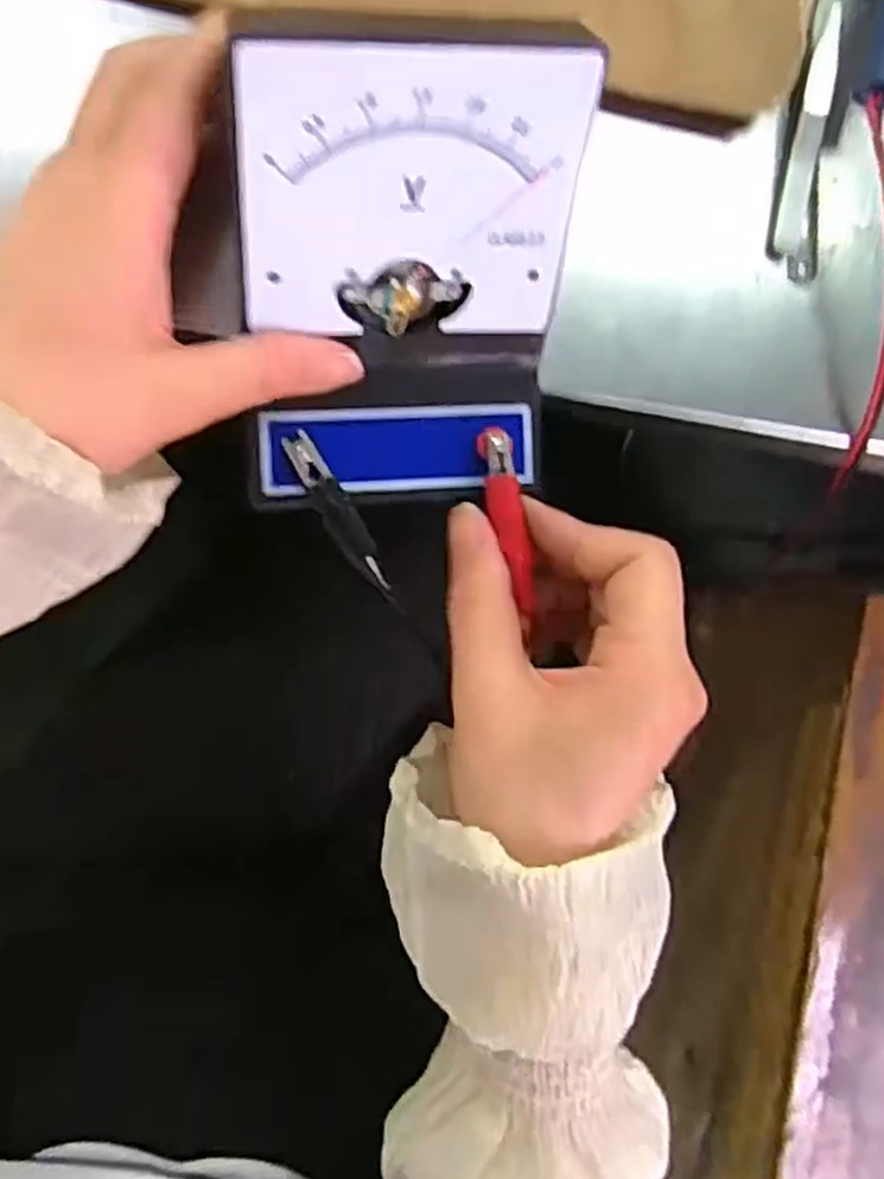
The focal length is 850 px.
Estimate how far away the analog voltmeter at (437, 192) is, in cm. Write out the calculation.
Edges: (391, 18), (391, 502)
True span ≈ 13.9 cm
Span in the image = 502 - 18 = 484 px
Depth = focal length * true span / span in the image = 850 * 13.9 / 484 = 24.4 cm
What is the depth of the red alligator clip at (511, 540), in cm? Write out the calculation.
Edges: (488, 429), (530, 626)
True span ≈ 6.5 cm
Span in the image = sqrt((530 - 488)^2 + (626 - 429)^2) = 201 px
Depth = focal length * true span / span in the image = 850 * 6.5 / 201 = 27.5 cm
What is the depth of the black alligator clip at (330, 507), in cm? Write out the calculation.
Edges: (287, 436), (395, 601)
True span ≈ 6.1 cm
Span in the image = sqrt((395 - 287)^2 + (601 - 436)^2) = 197 px
Depth = focal length * true span / span in the image = 850 * 6.1 / 197 = 26.3 cm
